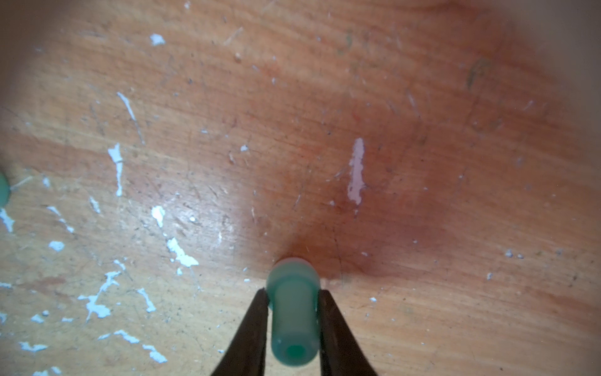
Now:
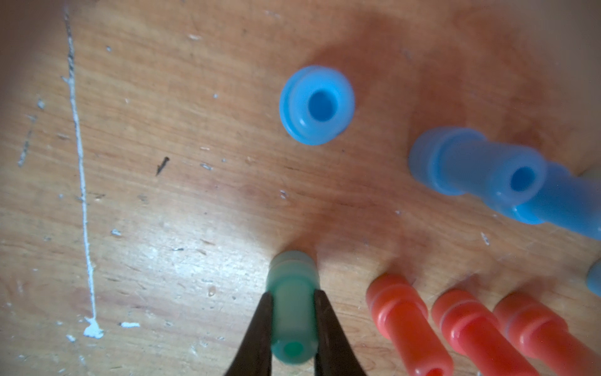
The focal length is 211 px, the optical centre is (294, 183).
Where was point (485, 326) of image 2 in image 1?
out of view
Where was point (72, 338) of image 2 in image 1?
out of view
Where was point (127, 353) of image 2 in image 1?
out of view
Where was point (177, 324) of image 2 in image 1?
out of view
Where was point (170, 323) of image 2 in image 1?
out of view
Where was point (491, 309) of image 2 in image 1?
out of view
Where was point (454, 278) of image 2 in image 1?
out of view
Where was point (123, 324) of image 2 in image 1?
out of view
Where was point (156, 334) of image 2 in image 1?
out of view
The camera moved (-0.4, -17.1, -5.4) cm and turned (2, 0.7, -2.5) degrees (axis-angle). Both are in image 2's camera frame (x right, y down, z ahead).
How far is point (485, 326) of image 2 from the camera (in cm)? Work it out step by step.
Match in image 1: out of view, so can't triangulate
Depth ≈ 10.3 cm
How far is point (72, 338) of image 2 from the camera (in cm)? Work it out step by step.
Match in image 1: out of view, so can't triangulate
Depth ≈ 11.8 cm
